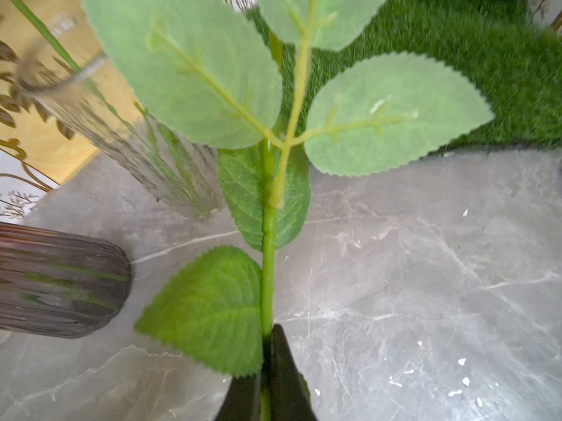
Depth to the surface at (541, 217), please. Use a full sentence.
The surface at (541, 217) sits 24.9 cm from the camera.

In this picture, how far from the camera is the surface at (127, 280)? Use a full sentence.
Seen from the camera, the surface at (127, 280) lies at a depth of 26.7 cm.

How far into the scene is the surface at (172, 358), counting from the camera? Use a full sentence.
The range from the camera to the surface at (172, 358) is 24.1 cm.

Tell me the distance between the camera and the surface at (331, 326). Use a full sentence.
The surface at (331, 326) appears at a camera distance of 23.5 cm.

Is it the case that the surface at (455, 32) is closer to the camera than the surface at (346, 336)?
Nope.

